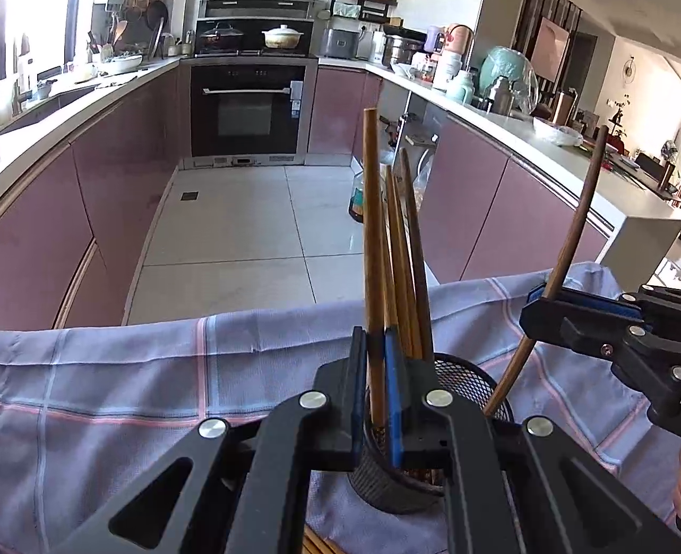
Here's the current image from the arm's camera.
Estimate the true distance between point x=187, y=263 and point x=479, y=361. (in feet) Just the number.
4.6
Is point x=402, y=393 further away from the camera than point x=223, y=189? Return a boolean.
false
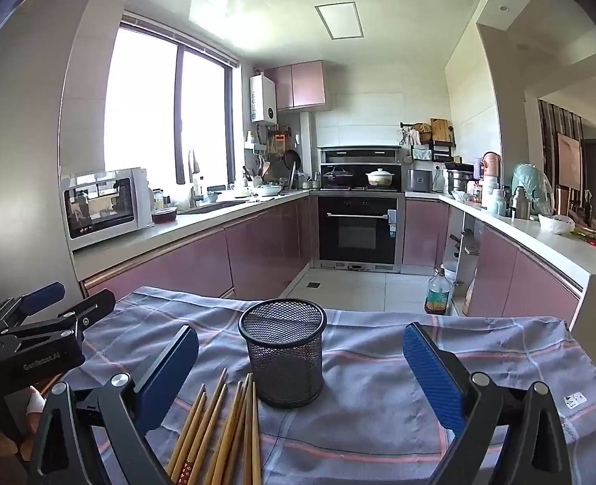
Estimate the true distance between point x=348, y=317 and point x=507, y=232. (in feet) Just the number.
2.7
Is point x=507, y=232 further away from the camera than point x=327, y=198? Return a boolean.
false
